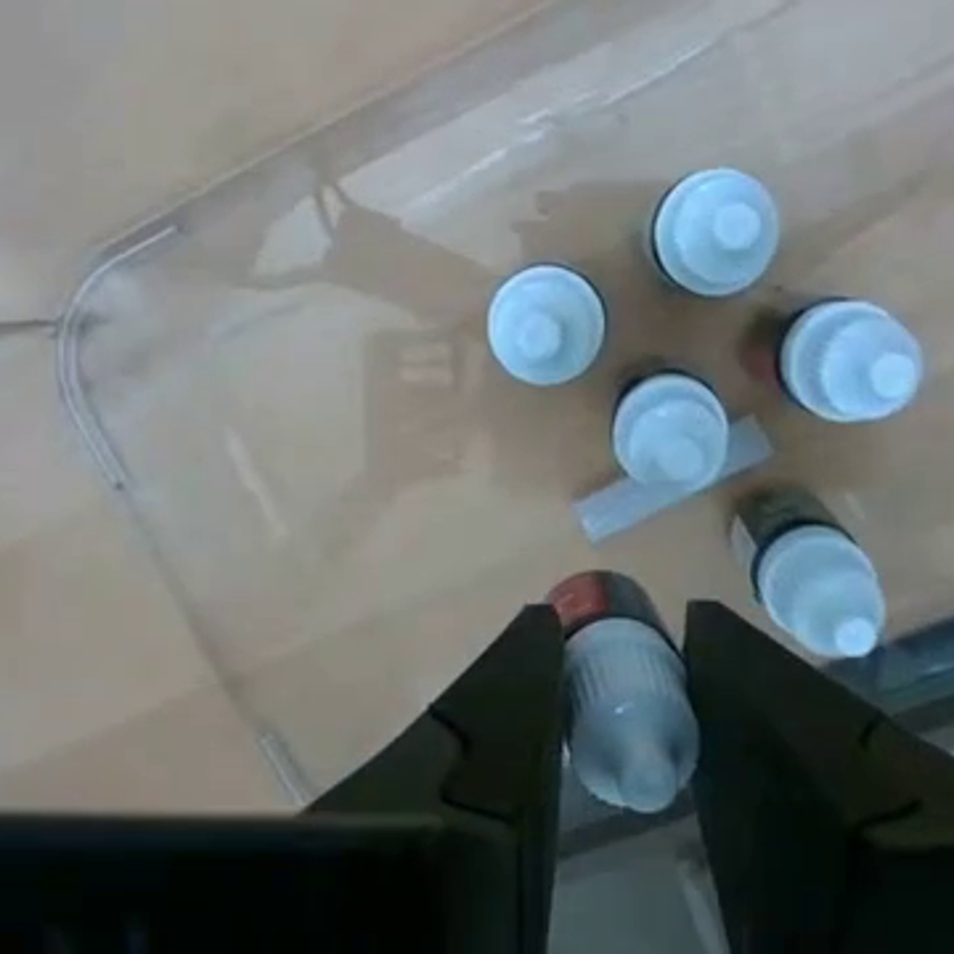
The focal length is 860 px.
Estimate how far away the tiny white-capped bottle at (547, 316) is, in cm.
13.0
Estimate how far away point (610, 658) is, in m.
0.091
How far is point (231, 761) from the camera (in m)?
0.198
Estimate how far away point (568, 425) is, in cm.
17.1
